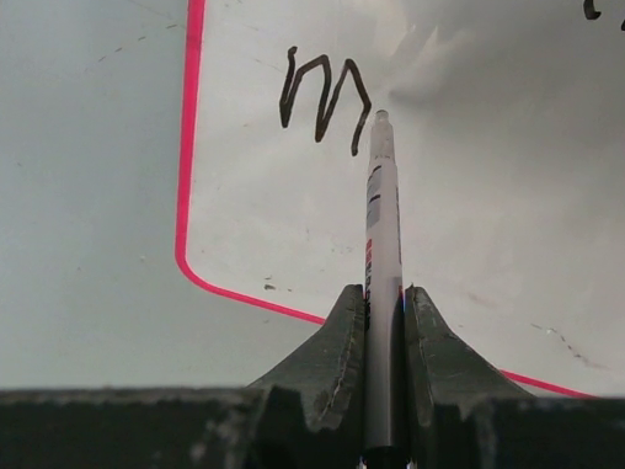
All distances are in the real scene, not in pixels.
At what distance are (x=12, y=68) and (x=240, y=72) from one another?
0.20 m

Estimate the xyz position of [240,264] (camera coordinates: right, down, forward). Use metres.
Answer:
(-0.037, 0.016, 0.293)

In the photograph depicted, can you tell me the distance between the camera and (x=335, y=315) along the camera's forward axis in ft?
0.39

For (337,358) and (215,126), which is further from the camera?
(215,126)

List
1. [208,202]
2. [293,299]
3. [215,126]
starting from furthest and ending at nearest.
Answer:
[293,299]
[208,202]
[215,126]

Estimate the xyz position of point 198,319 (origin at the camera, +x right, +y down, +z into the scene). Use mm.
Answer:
(-68, 52, 336)

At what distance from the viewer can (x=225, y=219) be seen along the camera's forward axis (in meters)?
0.27

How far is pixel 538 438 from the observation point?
0.03 m

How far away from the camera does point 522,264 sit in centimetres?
24.8

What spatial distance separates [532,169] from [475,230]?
0.04m

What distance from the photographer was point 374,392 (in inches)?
4.08

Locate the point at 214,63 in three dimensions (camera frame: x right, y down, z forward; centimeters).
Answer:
(-3.7, -6.6, 21.1)

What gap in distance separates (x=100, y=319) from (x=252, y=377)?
9.7cm

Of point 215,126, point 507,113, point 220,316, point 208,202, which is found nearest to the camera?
point 507,113

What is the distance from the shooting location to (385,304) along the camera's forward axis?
12.4cm

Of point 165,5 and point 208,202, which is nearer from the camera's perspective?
point 208,202

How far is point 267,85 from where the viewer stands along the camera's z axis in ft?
0.70

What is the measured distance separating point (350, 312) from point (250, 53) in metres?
0.12

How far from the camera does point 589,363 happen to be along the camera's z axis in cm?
28.9

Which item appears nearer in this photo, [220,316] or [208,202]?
[208,202]

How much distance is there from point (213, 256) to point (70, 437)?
260 mm

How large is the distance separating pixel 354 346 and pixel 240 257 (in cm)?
19.3

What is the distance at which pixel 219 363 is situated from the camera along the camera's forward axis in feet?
1.10
